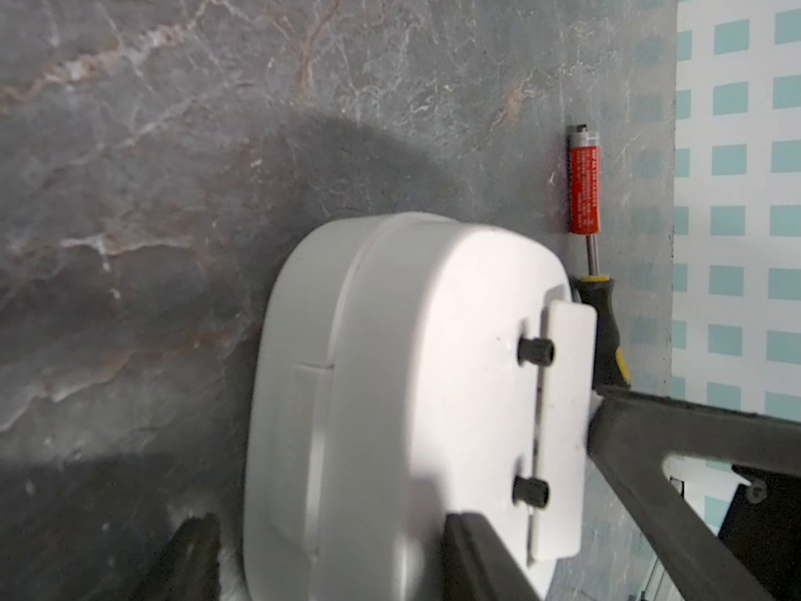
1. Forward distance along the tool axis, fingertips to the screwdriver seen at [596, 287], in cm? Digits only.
17.7
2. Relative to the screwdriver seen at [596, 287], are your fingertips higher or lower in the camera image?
lower
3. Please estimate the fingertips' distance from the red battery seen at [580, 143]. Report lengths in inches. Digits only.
9.3
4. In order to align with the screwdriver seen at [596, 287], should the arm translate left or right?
right
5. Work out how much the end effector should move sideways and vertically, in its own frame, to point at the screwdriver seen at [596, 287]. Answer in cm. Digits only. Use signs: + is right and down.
14.2, 5.6
